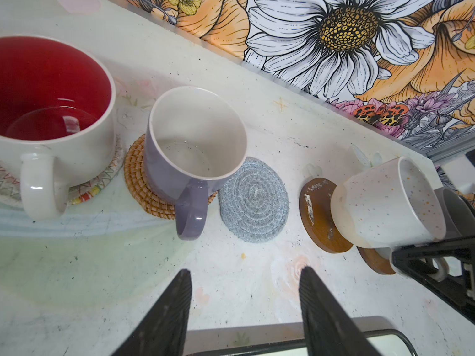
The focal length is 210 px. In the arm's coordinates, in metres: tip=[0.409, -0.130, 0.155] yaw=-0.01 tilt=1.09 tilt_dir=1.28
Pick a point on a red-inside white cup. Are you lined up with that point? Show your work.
Red-inside white cup: pixel (30, 110)
Spot straight below the gripper: (175, 293)
Offset right in the image ~ -0.154 m
Offset up in the image ~ 0.130 m
Image right, in the arm's axes = (cos(yaw), sin(yaw)) = (cos(-0.01), sin(-0.01)) = (1.000, -0.010)
Image up, in the arm's axes = (-sin(yaw), cos(yaw)) = (0.010, 1.000)
Move = offset right * image right + offset up * image up = -0.154 * (1.000, -0.010) + 0.130 * (0.010, 1.000) = (-0.153, 0.132) m
Goal = tip + move = (0.409, -0.130) + (-0.153, 0.132) = (0.256, 0.002) m
Length of the move = sqrt((-0.153)**2 + 0.132**2) = 0.202 m
Lined up (within 0.02 m)? 0.202 >= 0.02, so no
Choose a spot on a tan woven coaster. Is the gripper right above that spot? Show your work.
Tan woven coaster: pixel (136, 178)
Spot straight below the gripper: (175, 293)
Offset right in the image ~ -0.059 m
Offset up in the image ~ 0.098 m
Image right, in the arm's axes = (cos(yaw), sin(yaw)) = (cos(-0.01), sin(-0.01)) = (1.000, -0.010)
Image up, in the arm's axes = (-sin(yaw), cos(yaw)) = (0.010, 1.000)
Move = offset right * image right + offset up * image up = -0.059 * (1.000, -0.010) + 0.098 * (0.010, 1.000) = (-0.058, 0.099) m
Goal = tip + move = (0.409, -0.130) + (-0.058, 0.099) = (0.351, -0.031) m
Length of the move = sqrt((-0.058)**2 + 0.099**2) = 0.115 m
Lined up (within 0.02 m)? 0.115 >= 0.02, so no
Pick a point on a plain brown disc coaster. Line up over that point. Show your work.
Plain brown disc coaster: pixel (318, 214)
Spot straight below the gripper: (175, 293)
Offset right in the image ~ 0.189 m
Offset up in the image ~ 0.096 m
Image right, in the arm's axes = (cos(yaw), sin(yaw)) = (cos(-0.01), sin(-0.01)) = (1.000, -0.010)
Image up, in the arm's axes = (-sin(yaw), cos(yaw)) = (0.010, 1.000)
Move = offset right * image right + offset up * image up = 0.189 * (1.000, -0.010) + 0.096 * (0.010, 1.000) = (0.190, 0.094) m
Goal = tip + move = (0.409, -0.130) + (0.190, 0.094) = (0.599, -0.036) m
Length of the move = sqrt(0.190**2 + 0.094**2) = 0.212 m
Lined up to begin with (within 0.02 m)? 0.212 >= 0.02, so no
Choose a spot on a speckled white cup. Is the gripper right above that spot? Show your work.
Speckled white cup: pixel (387, 204)
Spot straight below the gripper: (175, 293)
Offset right in the image ~ 0.182 m
Offset up in the image ~ 0.074 m
Image right, in the arm's axes = (cos(yaw), sin(yaw)) = (cos(-0.01), sin(-0.01)) = (1.000, -0.010)
Image up, in the arm's axes = (-sin(yaw), cos(yaw)) = (0.010, 1.000)
Move = offset right * image right + offset up * image up = 0.182 * (1.000, -0.010) + 0.074 * (0.010, 1.000) = (0.183, 0.072) m
Goal = tip + move = (0.409, -0.130) + (0.183, 0.072) = (0.592, -0.058) m
Length of the move = sqrt(0.183**2 + 0.072**2) = 0.197 m
Lined up (within 0.02 m)? 0.197 >= 0.02, so no
